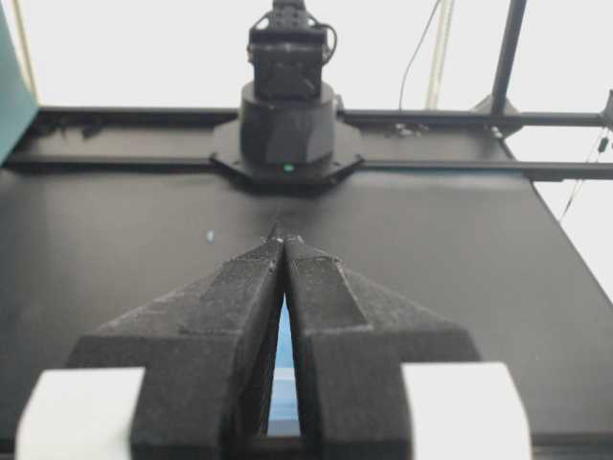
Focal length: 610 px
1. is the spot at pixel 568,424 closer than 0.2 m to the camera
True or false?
false
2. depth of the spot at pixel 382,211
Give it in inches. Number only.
28.1
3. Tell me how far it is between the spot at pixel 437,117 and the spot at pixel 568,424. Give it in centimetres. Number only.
58.6
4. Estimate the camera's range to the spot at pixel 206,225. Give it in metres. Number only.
0.678
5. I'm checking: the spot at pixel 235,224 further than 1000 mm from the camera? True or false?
false
